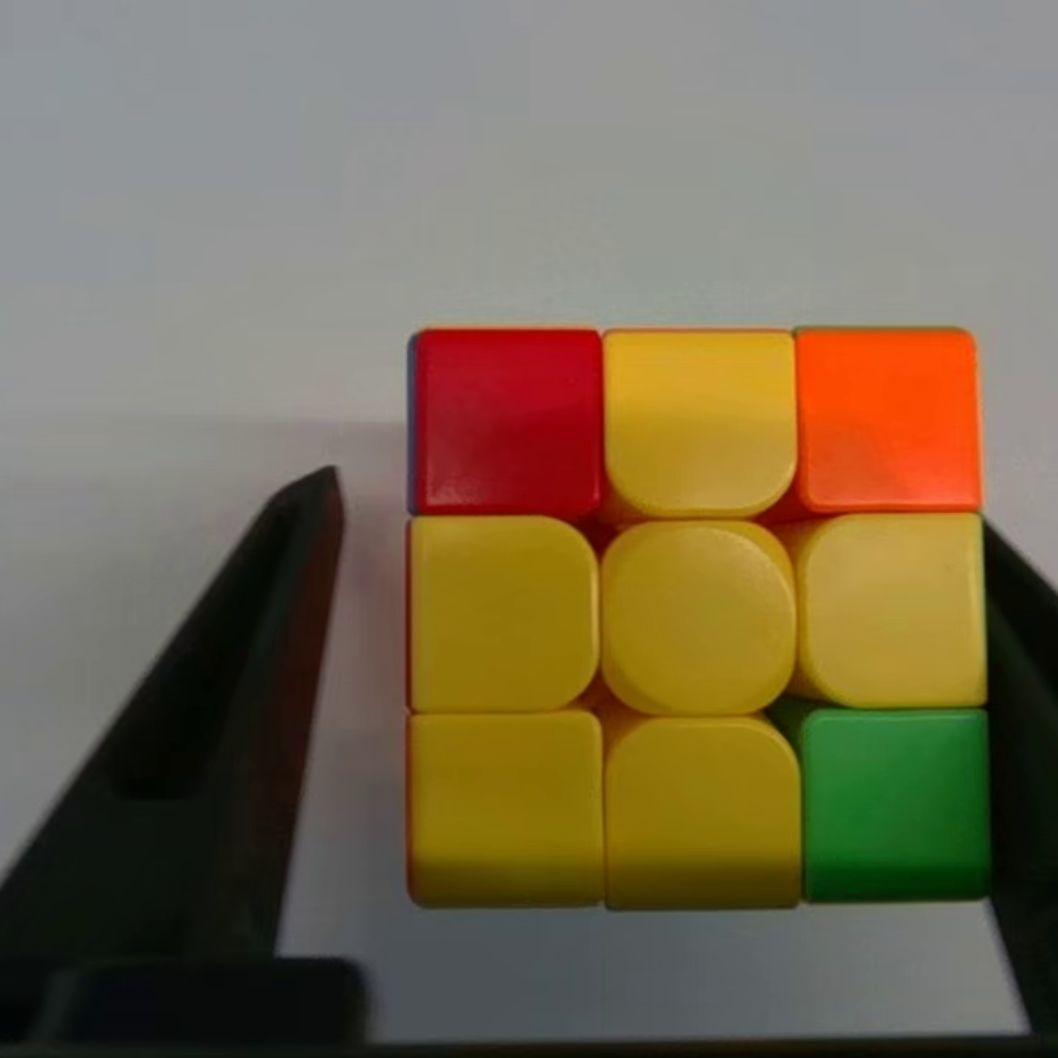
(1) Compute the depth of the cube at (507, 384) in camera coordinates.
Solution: 3.8 in
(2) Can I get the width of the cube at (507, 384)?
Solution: 0.8 in
